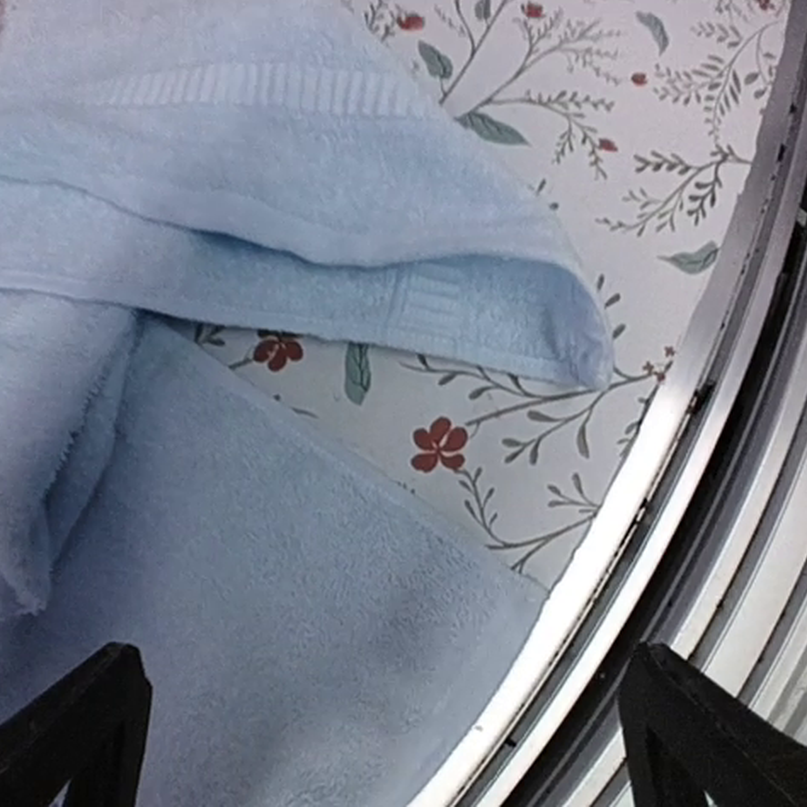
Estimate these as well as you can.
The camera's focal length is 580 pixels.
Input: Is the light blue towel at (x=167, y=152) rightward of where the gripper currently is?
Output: no
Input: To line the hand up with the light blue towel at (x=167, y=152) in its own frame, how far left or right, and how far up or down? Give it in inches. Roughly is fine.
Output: left 3 inches; up 3 inches
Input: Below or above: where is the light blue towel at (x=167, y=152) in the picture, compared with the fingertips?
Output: above
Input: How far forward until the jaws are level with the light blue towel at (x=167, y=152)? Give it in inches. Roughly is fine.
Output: 6 inches
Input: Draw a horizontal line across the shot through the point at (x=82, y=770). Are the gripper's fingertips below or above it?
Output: above
